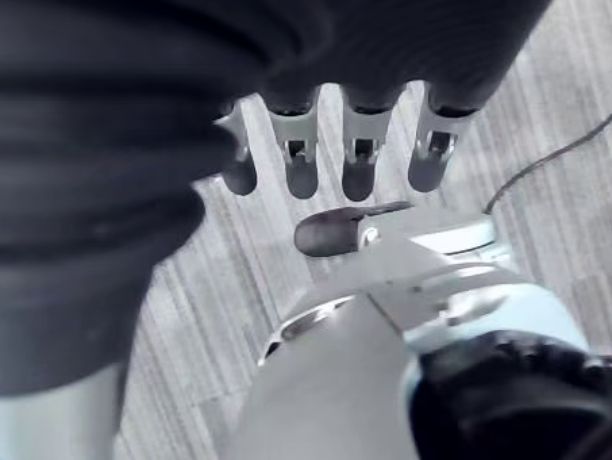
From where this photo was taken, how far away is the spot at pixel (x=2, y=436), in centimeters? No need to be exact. 7
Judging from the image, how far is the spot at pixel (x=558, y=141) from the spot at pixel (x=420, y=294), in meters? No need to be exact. 0.62
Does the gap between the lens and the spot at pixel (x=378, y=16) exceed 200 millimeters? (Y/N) N
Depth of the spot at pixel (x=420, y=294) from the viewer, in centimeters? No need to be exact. 14
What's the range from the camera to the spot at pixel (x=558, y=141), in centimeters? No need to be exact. 64
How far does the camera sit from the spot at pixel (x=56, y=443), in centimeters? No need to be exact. 8
